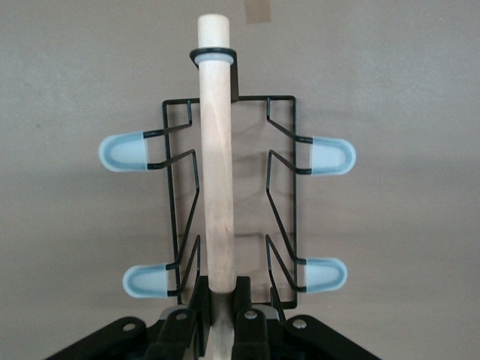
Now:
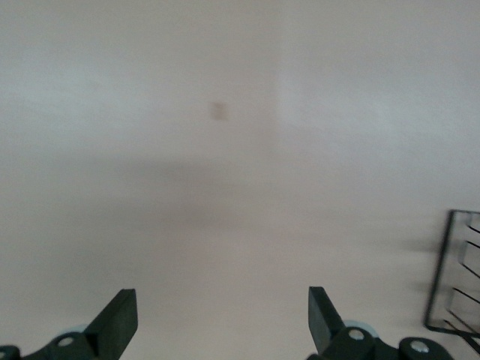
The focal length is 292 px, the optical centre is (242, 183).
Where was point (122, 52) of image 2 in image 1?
out of view
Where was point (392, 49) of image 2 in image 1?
out of view
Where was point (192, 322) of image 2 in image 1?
out of view
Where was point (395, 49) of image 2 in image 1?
out of view
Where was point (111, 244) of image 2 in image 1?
[82, 266]
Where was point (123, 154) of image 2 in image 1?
[85, 103]
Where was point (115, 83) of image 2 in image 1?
out of view
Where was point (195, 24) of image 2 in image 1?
out of view
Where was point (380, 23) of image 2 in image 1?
out of view
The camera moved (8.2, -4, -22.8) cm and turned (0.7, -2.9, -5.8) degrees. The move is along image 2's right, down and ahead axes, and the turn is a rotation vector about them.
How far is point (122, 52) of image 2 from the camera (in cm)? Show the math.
Same point in image 1: out of view, so can't triangulate
Depth ≈ 49.7 cm
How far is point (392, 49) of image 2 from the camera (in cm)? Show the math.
Same point in image 1: out of view, so can't triangulate
Depth ≈ 46.2 cm
